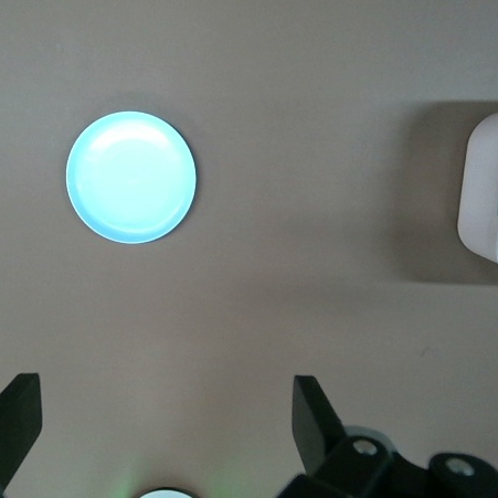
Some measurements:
The physical width of the light blue plate at (131, 178) comes out to eighteen centimetres.
